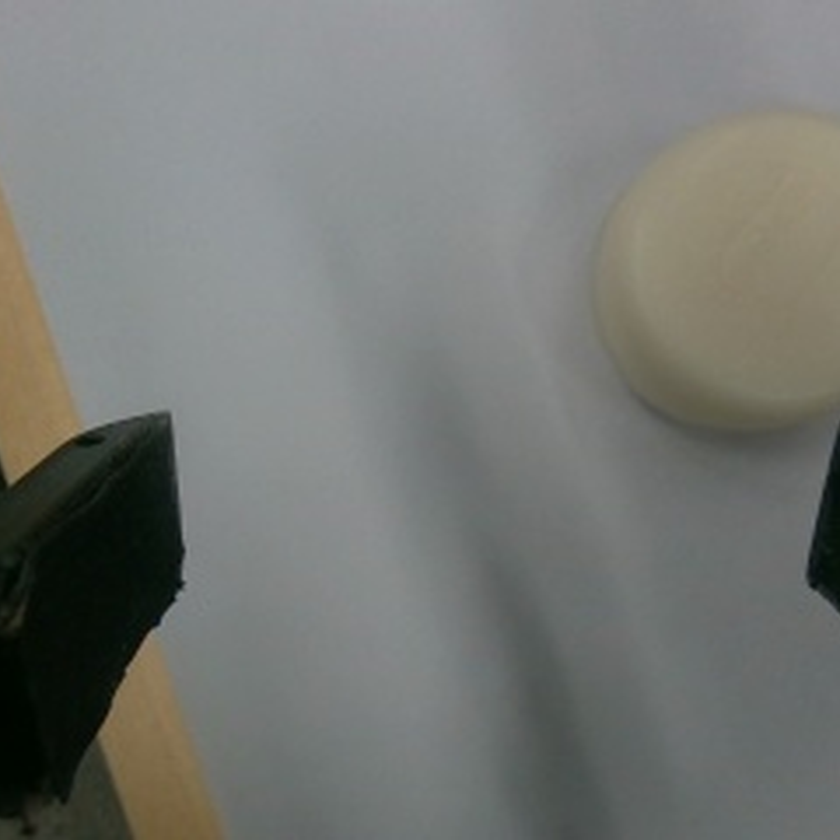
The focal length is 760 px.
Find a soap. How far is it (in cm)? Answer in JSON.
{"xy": [768, 243], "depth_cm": 14.9}
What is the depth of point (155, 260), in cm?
19.1
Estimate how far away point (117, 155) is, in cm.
19.2
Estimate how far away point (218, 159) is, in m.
0.191
